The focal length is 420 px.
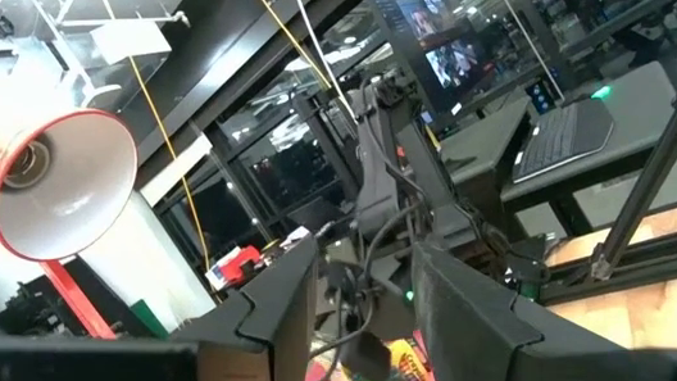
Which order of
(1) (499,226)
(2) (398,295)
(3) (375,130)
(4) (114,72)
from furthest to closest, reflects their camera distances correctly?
(4) (114,72), (1) (499,226), (3) (375,130), (2) (398,295)

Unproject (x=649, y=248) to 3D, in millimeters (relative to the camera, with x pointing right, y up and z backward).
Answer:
(427, -79, -581)

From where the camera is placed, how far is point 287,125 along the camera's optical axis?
12.820 ft

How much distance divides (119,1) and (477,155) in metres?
3.252

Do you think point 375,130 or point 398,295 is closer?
point 398,295

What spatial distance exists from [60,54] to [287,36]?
1771mm

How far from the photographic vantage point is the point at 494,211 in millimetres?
958

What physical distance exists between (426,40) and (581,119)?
0.444 meters

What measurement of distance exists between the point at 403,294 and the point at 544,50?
315.9 cm

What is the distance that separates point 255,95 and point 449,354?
405.8 cm

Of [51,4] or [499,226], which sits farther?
[51,4]

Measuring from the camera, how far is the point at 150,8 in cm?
344.6

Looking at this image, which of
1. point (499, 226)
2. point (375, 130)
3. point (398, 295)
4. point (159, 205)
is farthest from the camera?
point (159, 205)

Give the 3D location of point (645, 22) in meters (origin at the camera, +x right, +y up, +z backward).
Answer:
(2.077, 1.138, -2.842)

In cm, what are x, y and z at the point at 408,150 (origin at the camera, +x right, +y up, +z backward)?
(10.8, 6.2, -65.1)

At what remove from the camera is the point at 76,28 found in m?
3.123

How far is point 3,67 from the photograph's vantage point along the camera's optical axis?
285.1 cm

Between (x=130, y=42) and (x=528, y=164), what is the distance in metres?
3.398

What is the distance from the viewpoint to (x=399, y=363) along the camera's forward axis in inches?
22.81

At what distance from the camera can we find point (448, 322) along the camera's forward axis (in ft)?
0.269

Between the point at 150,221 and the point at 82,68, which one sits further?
the point at 150,221

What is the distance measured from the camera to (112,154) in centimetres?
36.5

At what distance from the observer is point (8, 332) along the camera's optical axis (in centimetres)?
299.5
